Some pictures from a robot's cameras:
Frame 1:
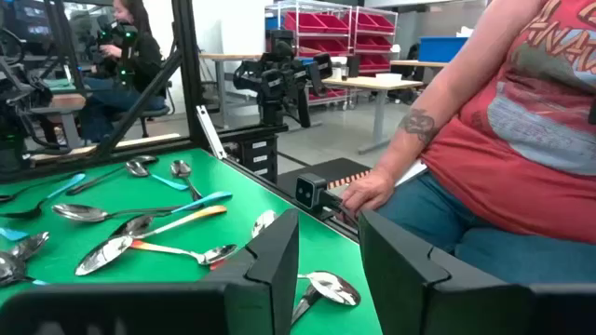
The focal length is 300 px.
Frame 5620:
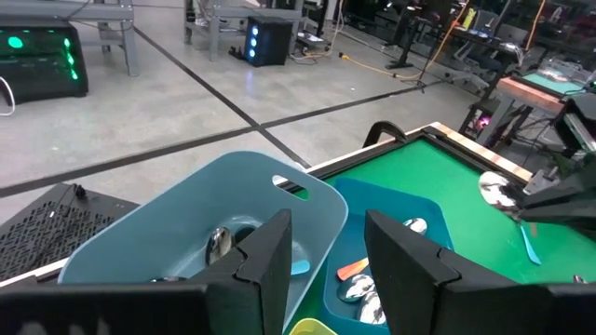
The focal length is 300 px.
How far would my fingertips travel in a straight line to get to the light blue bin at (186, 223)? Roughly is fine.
Around 0.31 m

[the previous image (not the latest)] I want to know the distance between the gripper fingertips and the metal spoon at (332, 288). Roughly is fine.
Around 0.22 m

